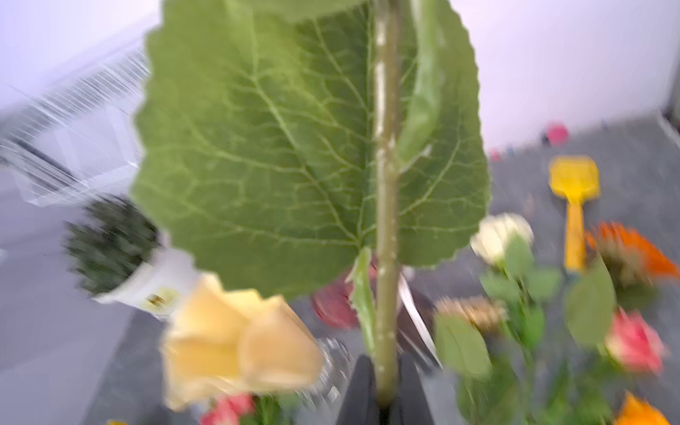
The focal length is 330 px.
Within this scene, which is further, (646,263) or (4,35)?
(4,35)

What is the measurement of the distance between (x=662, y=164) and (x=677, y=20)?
0.622 feet

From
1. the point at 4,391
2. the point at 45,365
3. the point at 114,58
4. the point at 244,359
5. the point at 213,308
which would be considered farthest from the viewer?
the point at 45,365

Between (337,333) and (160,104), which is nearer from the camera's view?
(160,104)

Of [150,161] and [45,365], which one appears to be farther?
[45,365]

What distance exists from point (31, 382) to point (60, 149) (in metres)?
0.419

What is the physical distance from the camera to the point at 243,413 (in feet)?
1.671

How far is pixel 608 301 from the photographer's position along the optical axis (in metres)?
0.333

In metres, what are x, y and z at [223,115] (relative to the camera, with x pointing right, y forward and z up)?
(-0.024, 0.070, 0.019)

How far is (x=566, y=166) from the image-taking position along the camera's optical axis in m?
0.490

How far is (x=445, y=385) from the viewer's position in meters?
0.439

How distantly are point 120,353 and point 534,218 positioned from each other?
2.830 ft

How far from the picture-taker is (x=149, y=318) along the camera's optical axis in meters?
0.797

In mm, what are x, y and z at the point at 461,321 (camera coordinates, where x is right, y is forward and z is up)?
(151, 397, -124)

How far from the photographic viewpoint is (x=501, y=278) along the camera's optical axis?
1.509 feet

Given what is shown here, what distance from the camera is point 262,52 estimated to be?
0.067 m

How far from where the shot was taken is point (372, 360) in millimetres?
86

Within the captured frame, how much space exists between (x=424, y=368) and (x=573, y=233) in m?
0.273

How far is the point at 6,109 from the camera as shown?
67.2 centimetres

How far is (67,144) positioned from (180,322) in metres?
0.542

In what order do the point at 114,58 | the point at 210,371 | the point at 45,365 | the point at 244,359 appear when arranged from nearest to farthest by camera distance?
the point at 244,359 < the point at 210,371 < the point at 114,58 < the point at 45,365

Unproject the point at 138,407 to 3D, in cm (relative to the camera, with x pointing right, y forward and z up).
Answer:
(-36.1, 67.1, -33.0)
